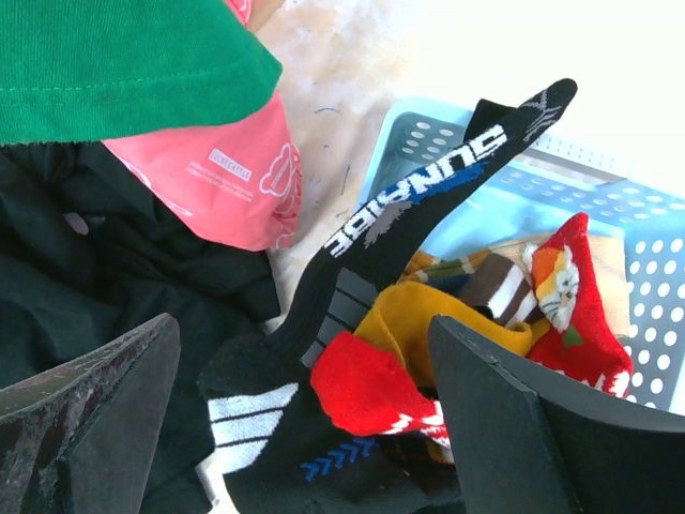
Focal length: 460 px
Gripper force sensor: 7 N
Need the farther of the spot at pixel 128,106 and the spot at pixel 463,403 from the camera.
The spot at pixel 128,106 is further.

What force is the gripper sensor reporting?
The gripper sensor is reporting a force of 7 N.

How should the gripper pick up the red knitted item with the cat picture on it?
Pinch the fabric and lift gently

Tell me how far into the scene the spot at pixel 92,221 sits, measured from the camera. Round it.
Its depth is about 31 centimetres.

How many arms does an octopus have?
An octopus has eight arms.

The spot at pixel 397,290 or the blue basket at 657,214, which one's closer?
I'd say the spot at pixel 397,290.

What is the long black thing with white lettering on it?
A black sock

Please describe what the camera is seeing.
Two dark gripper jaws are reaching over a pile of socks, some of which are in a light blue plastic basket with holes. Black fabric lies on the left, with a pink item and a piece of green cloth above it. The surface underneath is pale and has a few stains and marks.

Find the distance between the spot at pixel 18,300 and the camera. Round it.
That's 23 centimetres.

